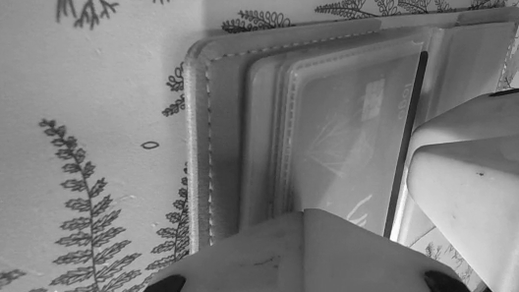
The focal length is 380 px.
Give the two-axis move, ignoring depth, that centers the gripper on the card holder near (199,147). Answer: Left 0.021 meters, up 0.028 meters.
